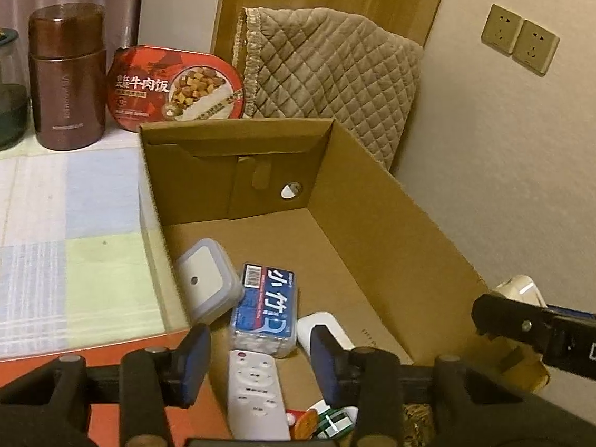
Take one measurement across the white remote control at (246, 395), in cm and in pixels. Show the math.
Real size ~ 3.9 cm
Edges: (228, 395), (281, 395)
Size in the image = 281 - 228 = 53 px
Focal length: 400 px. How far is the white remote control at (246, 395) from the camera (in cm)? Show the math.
Distance from the camera = focal length * real size / size in the image = 400 * 3.9 / 53 = 29.4 cm
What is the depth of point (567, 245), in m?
0.578
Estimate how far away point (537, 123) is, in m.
0.593
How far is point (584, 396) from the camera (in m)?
0.529
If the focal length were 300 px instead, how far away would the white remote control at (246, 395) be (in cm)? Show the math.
Distance from the camera = focal length * real size / size in the image = 300 * 3.9 / 53 = 22.1 cm
